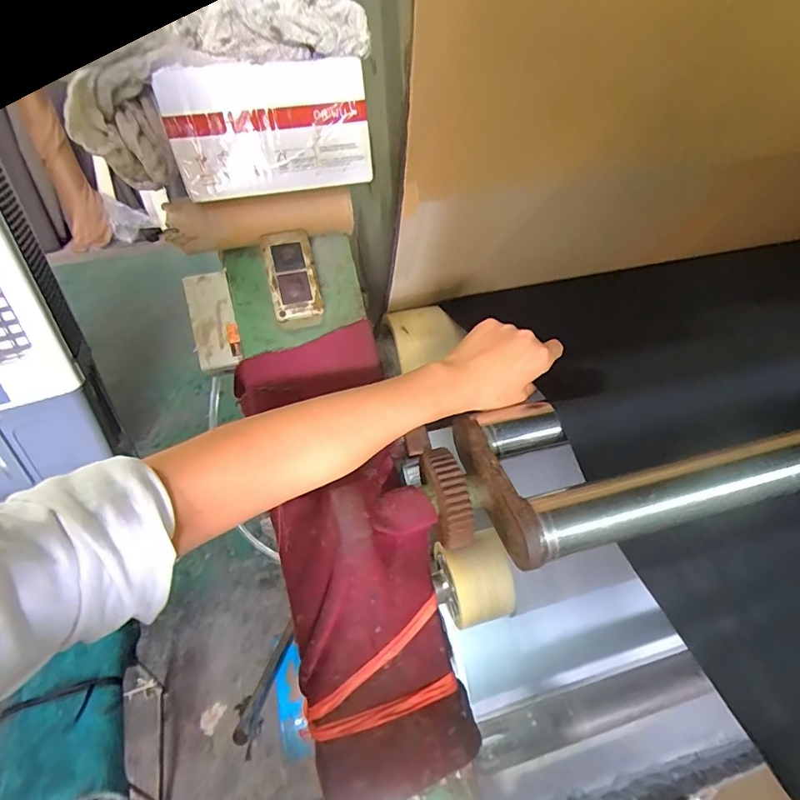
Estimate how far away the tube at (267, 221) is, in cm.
40.4
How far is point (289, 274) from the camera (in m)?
0.389
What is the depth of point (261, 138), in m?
0.347
